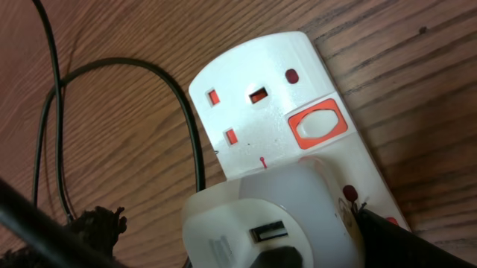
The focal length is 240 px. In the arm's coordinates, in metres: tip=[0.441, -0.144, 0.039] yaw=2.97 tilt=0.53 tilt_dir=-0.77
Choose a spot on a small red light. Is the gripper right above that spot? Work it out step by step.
Small red light: pixel (291, 74)
Where the gripper would land: (235, 221)
Gap right in the picture ≈ 0.012 m
Gap up in the picture ≈ 0.059 m
Picture right, in the arm's axes = (cos(yaw), sin(yaw)) = (cos(2.97), sin(2.97)) = (-0.985, 0.171)
Picture up, in the arm's axes = (-sin(yaw), cos(yaw)) = (-0.171, -0.985)
Move = gap right · picture right + gap up · picture up = 0.012 · (-0.985, 0.171) + 0.059 · (-0.171, -0.985) = (-0.022, -0.056) m
Target = tip + move = (0.441, -0.144) + (-0.022, -0.056) = (0.419, -0.200) m
Distance to move = √((-0.022)² + (-0.056)²) = 0.060 m
Lined up (within 0.02 m)? 0.060 ≥ 0.02, so no
